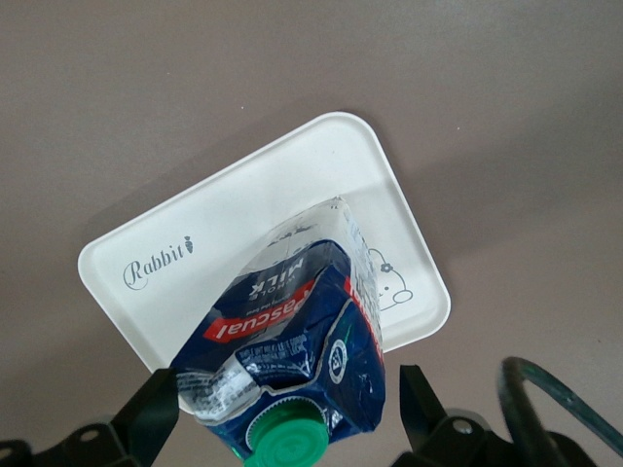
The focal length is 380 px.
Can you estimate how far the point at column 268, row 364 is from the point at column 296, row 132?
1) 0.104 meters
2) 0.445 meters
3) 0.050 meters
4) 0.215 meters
4) 0.215 meters
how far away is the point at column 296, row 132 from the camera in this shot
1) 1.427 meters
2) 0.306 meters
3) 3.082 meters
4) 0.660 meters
2) 0.306 meters
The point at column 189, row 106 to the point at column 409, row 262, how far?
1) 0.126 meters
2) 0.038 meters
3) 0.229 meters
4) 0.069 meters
3) 0.229 meters
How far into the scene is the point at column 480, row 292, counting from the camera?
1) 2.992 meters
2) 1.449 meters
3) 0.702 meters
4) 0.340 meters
4) 0.340 meters
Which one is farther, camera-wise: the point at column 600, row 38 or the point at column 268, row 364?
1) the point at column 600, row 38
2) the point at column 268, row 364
1) the point at column 600, row 38
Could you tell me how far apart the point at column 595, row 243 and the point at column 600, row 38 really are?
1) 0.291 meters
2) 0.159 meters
2) 0.159 meters
